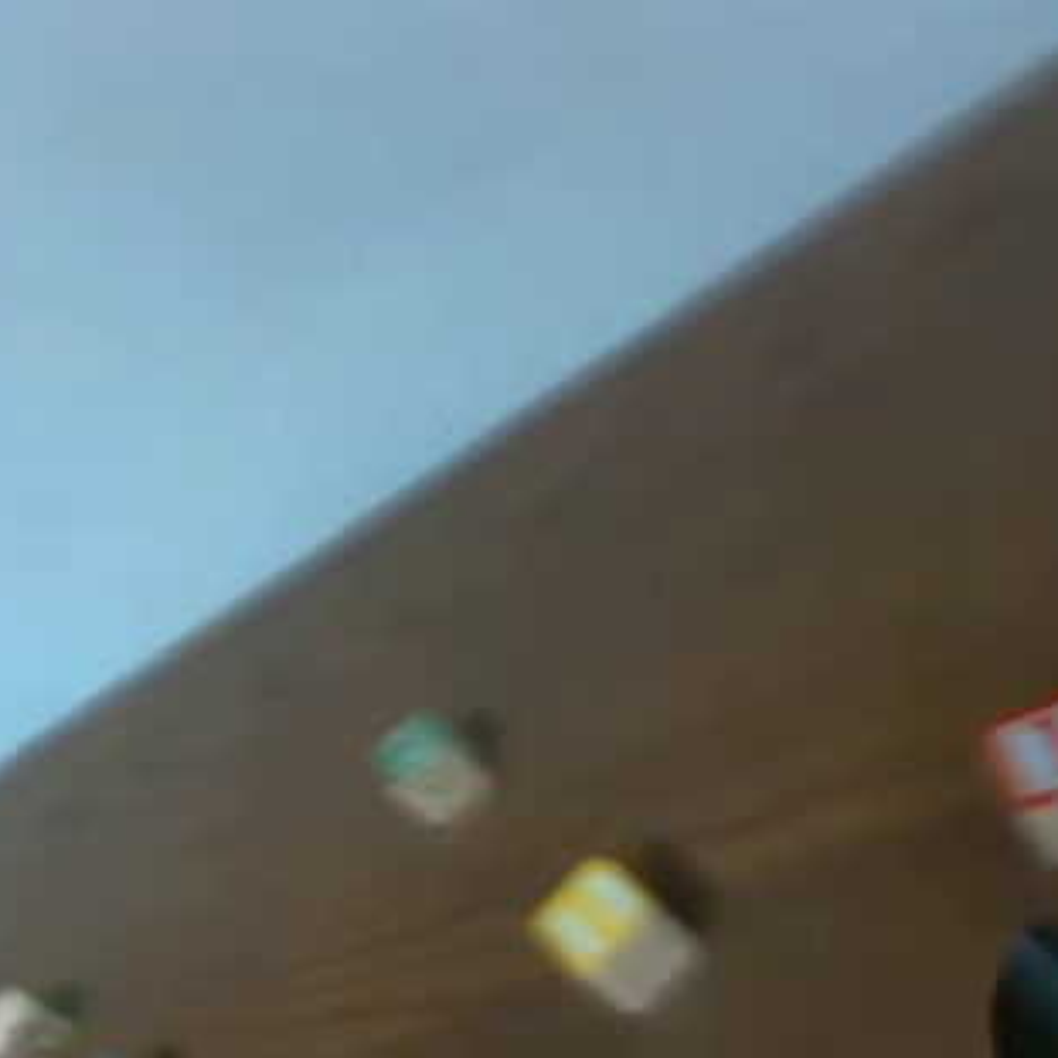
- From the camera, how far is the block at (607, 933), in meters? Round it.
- 0.33 m
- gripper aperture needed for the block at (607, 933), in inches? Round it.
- 2 in
